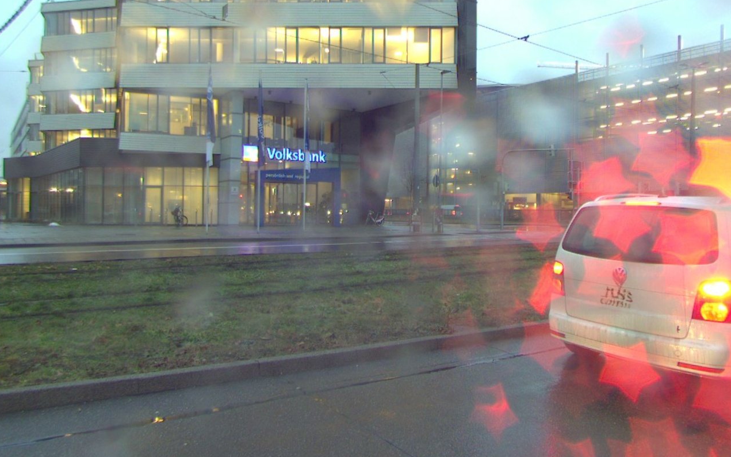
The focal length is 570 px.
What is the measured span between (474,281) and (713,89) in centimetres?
8291

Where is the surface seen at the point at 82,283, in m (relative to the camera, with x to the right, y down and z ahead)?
(-4.64, 0.86, 9.02)

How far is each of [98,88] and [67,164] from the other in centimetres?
1490

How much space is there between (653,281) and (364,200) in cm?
3809

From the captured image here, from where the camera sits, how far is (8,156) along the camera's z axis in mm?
50641

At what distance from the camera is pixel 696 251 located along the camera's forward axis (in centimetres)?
455

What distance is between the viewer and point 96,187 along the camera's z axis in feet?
122

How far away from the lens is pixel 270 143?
127 feet

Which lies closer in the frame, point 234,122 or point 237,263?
point 237,263

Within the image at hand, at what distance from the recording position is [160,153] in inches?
1441

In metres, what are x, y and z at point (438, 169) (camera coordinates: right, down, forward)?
(4.06, -3.21, 32.24)

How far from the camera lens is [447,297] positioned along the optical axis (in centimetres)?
815

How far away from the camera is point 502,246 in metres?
19.3

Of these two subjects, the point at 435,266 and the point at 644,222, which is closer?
the point at 644,222

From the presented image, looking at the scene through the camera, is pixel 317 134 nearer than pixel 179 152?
No

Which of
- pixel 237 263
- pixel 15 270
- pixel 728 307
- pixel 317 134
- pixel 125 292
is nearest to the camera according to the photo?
pixel 728 307

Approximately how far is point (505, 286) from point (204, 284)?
4973 millimetres

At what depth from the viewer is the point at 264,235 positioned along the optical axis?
73.1 ft

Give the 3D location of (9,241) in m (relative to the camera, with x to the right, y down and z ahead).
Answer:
(-10.83, 0.39, 16.58)

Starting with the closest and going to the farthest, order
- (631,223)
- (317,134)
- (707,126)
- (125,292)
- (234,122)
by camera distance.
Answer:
(631,223), (125,292), (234,122), (317,134), (707,126)

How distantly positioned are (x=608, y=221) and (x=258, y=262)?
9497mm

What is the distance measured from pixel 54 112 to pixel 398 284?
175 feet

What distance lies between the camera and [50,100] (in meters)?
53.1
